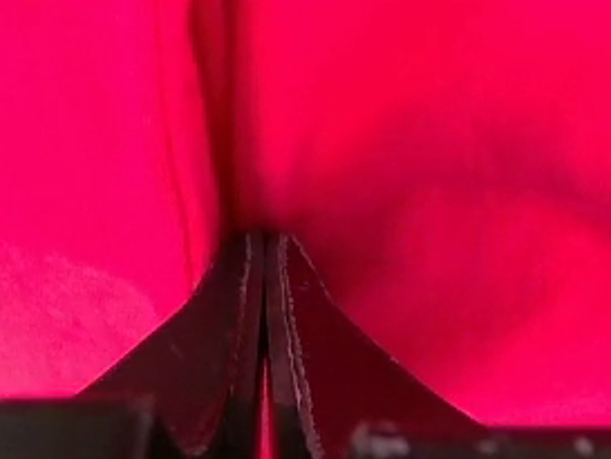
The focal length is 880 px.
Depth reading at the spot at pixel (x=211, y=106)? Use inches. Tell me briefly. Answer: 5.3 in.
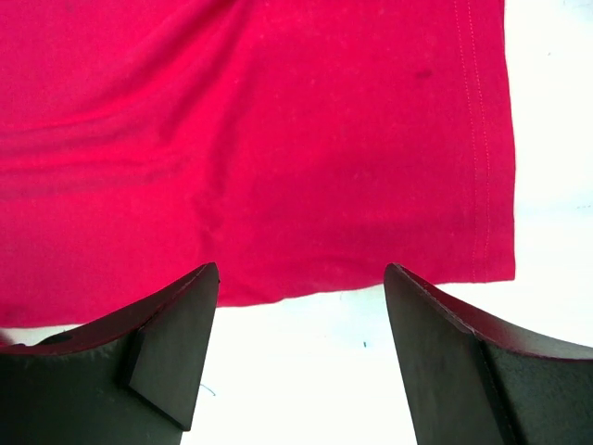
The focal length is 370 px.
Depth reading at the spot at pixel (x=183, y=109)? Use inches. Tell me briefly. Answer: 9.5 in.
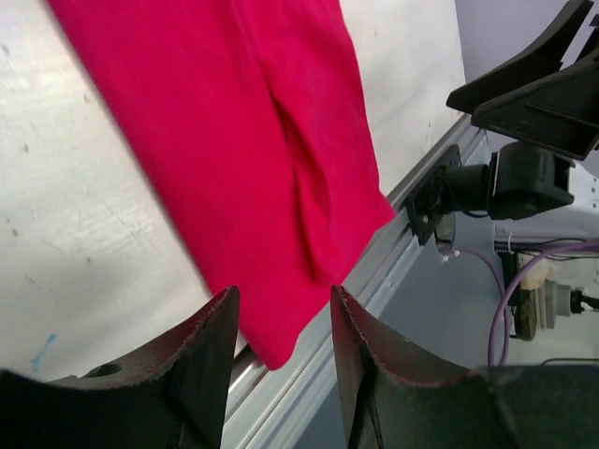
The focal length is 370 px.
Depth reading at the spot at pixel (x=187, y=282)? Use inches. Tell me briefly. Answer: 8.4 in.
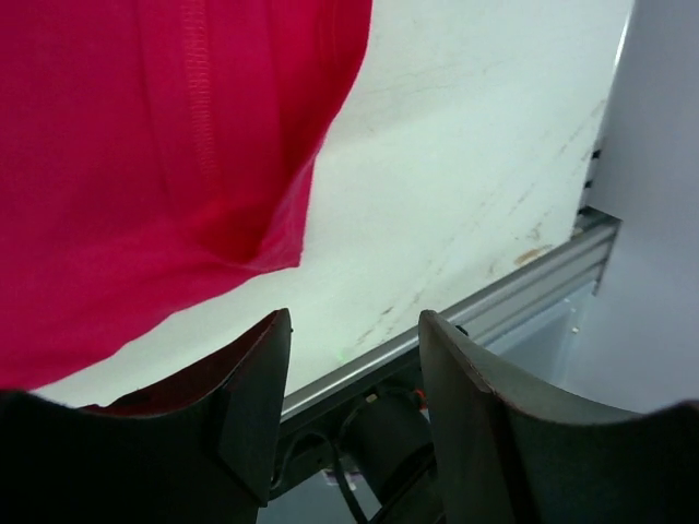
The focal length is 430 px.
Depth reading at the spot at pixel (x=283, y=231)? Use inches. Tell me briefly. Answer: 8.3 in.
